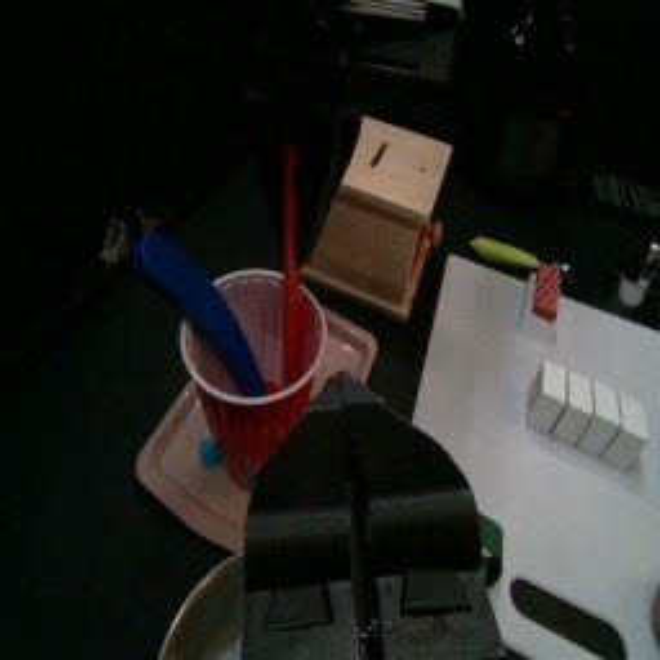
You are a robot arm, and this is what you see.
Figure out whether the spot at pixel x=58, y=586 or the spot at pixel x=514, y=460 is nearer the camera.
The spot at pixel x=58, y=586

Figure out whether the spot at pixel x=529, y=400 or the spot at pixel x=279, y=413 is nearer the camera.
The spot at pixel x=279, y=413

Figure out whether the spot at pixel x=501, y=408 or the spot at pixel x=34, y=599 is nearer the camera.
The spot at pixel x=34, y=599

Estimate the distance between the camera and the spot at pixel x=269, y=326.
~323 mm

